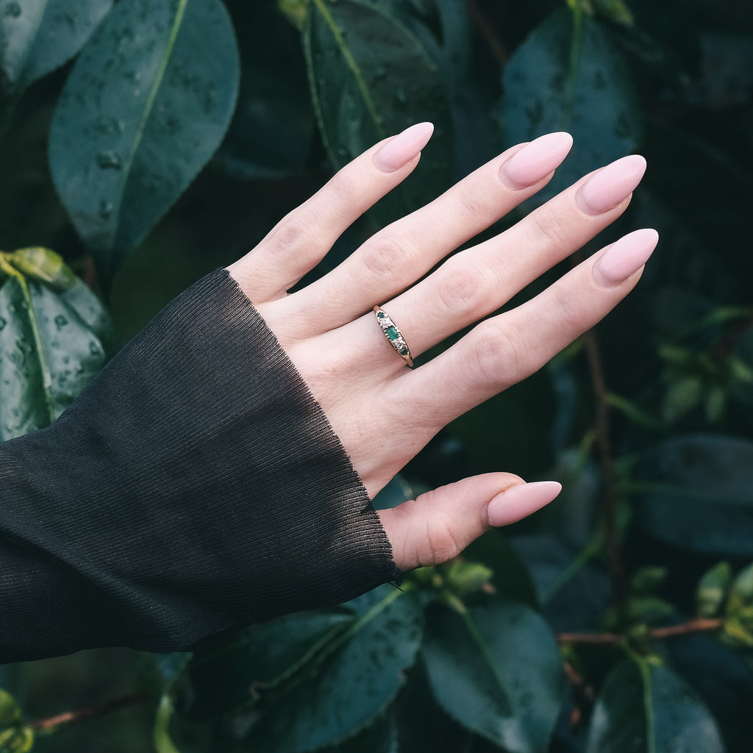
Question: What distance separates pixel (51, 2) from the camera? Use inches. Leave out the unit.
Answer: 12.6

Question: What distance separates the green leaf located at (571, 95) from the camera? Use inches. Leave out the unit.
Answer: 14.1

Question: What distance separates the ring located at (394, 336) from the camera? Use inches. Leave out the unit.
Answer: 11.6

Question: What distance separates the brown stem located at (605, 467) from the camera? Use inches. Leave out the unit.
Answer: 17.5

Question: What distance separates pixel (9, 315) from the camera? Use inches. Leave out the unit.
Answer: 12.1

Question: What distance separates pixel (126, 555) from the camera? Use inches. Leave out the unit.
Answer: 11.2

